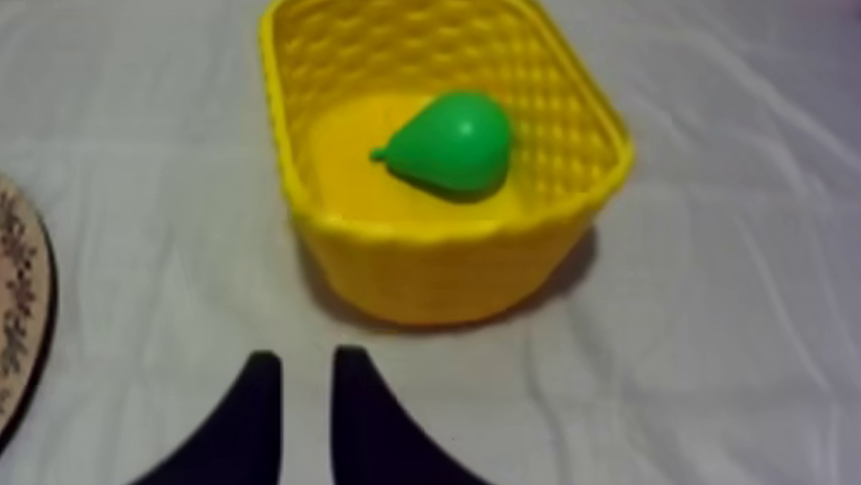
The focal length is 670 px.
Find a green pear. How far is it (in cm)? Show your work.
Position in the image: (449, 152)
Edge pixels: (420, 114), (487, 192)
Span in pixels = √((487 − 420)² + (192 − 114)²) = 103 px
True span ≈ 6.5 cm
Distance = focal length × true span ÷ span in pixels = 670 × 6.5 ÷ 103 = 42.3 cm
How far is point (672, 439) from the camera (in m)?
0.320
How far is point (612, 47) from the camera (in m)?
0.530
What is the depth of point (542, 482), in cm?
31.3
